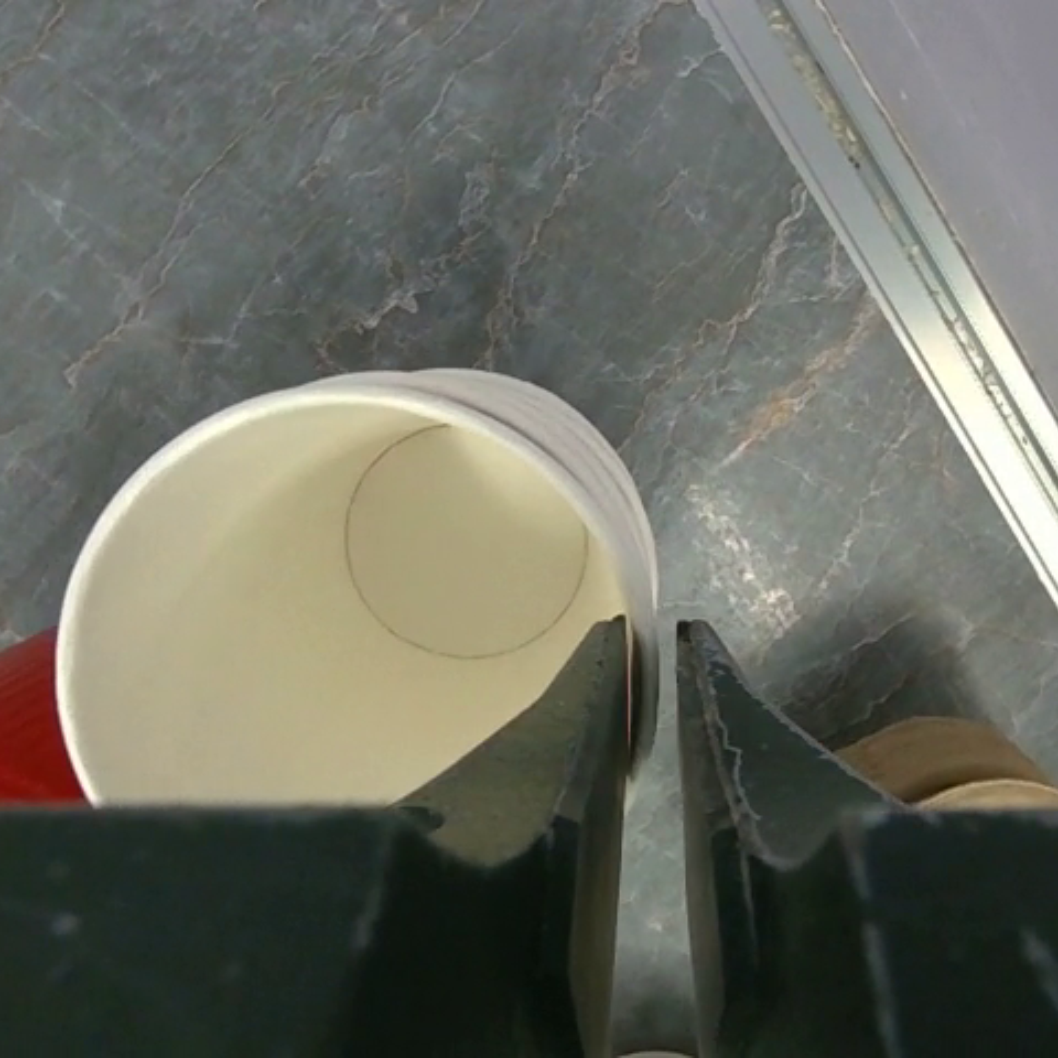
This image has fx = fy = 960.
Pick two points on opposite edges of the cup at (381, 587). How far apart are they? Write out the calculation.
True span ≈ 8.4 cm
Edge pixels: (69, 587), (655, 587)
Span in the image = 655 - 69 = 586 px
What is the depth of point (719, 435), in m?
0.31
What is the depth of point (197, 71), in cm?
28.8
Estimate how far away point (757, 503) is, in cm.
31.8
